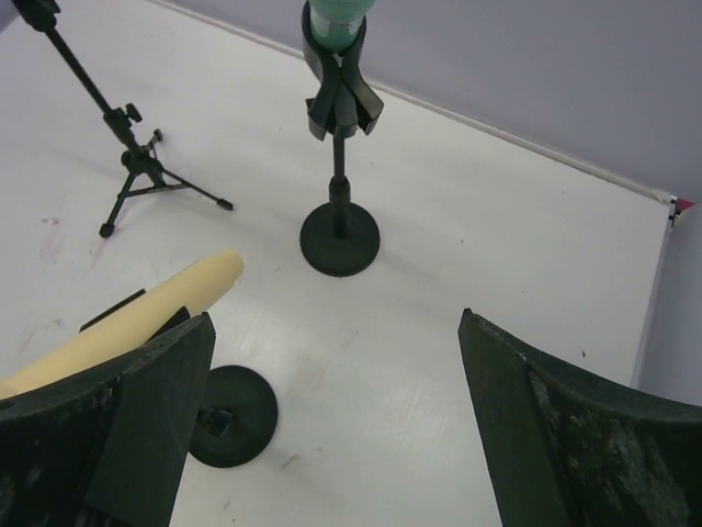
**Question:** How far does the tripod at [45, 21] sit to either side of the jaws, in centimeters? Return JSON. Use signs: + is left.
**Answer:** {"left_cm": 24.6}

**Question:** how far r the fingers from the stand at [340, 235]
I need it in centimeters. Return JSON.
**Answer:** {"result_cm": 43.4}

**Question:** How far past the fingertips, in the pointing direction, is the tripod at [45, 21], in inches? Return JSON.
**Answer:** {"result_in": 11.9}

